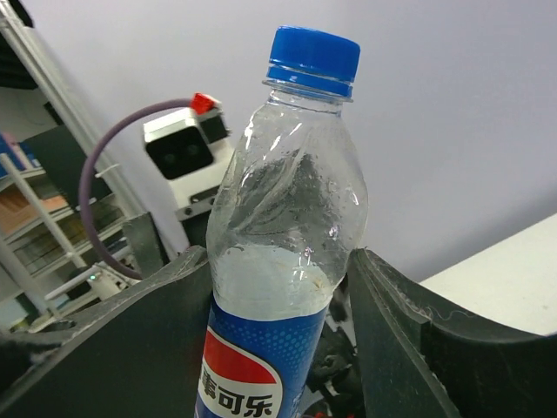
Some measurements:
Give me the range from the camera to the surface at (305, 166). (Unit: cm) approx. 11.8 cm
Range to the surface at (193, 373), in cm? approx. 11.4 cm
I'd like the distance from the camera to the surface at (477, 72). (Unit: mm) approx. 717 mm
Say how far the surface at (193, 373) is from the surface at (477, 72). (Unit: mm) approx. 794 mm
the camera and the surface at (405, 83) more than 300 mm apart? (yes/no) yes
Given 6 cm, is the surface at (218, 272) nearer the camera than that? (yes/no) no
